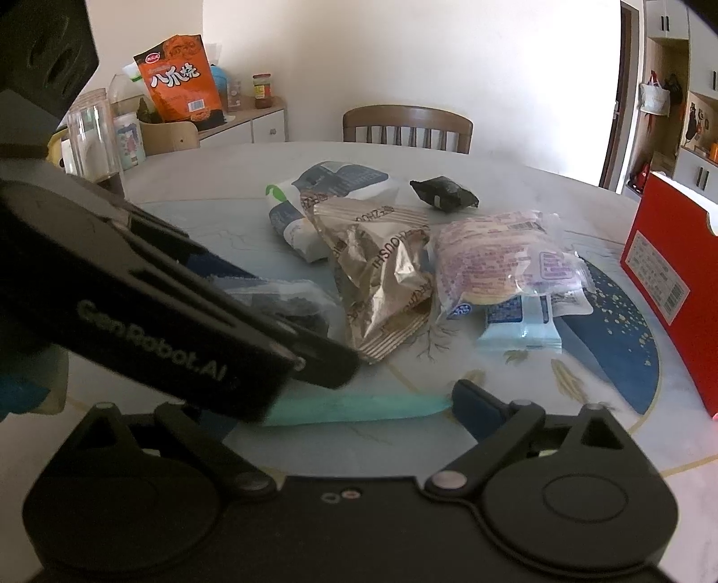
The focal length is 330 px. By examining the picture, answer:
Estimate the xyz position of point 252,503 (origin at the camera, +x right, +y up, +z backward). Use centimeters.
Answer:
(-1.9, -3.6, -4.6)

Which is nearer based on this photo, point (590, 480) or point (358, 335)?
point (590, 480)

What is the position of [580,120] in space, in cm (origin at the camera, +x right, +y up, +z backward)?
(84.0, 69.1, -82.1)

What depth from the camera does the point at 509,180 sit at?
436 millimetres

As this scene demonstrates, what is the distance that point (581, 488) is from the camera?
42 millimetres

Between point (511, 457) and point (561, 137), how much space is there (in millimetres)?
1290

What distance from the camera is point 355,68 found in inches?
33.83

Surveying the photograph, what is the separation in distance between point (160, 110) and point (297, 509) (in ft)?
2.818

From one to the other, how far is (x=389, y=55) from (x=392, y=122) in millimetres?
253

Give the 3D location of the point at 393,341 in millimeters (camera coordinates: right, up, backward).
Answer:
(18, -20, -160)

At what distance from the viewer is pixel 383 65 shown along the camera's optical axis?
846mm

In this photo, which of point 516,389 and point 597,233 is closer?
point 516,389

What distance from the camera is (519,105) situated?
0.860 m

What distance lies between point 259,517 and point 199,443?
0.027m

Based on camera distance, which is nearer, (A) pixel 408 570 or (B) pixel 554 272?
(A) pixel 408 570

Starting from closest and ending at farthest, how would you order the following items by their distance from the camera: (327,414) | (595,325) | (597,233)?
(327,414)
(595,325)
(597,233)

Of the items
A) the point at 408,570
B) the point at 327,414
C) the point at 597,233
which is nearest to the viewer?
the point at 408,570

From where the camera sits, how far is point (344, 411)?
13.3 cm

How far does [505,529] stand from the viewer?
0.037m

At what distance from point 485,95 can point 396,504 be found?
3.970 ft

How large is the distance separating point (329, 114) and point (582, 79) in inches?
38.23

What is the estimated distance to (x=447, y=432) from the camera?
5.21 inches

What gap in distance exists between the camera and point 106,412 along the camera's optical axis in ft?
0.204
